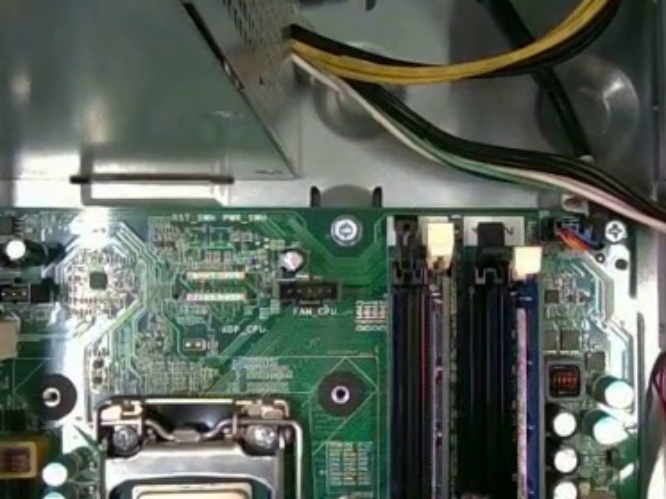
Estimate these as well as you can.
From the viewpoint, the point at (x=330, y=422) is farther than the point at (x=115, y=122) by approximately 2.1 in.
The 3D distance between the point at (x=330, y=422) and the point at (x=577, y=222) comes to 3.3 in.
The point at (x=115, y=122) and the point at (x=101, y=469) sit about 3.8 in from each other.
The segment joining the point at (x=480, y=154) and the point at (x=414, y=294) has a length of 1.6 in.
